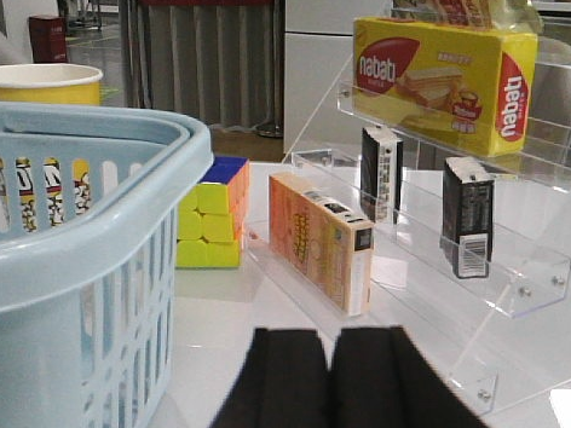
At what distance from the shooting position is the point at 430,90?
49.2cm

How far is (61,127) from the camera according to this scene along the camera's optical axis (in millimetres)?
394

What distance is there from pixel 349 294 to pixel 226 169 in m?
0.183

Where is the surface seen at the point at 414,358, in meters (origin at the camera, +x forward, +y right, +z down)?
(0.100, 0.022, 0.024)

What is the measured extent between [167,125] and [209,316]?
0.646 feet

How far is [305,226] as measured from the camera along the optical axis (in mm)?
539

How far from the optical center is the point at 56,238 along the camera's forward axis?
0.204 metres

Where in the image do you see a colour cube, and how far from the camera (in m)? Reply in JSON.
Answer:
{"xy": [212, 212], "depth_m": 0.561}

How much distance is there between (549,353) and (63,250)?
39.3 cm

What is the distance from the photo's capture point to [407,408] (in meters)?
0.087

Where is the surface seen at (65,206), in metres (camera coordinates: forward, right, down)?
(0.407, -0.145, -0.005)

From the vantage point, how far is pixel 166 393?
0.418 meters

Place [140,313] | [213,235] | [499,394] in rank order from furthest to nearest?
[213,235], [499,394], [140,313]

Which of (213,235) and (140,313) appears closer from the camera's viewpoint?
(140,313)

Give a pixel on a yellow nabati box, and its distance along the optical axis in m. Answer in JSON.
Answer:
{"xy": [444, 68], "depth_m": 0.471}

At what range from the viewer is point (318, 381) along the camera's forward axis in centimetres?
9.6

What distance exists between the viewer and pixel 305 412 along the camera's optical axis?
8.8cm

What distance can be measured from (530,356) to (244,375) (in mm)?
420

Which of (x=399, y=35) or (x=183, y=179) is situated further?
(x=399, y=35)

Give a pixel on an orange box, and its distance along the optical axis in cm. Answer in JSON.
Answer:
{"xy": [321, 239], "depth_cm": 51.5}
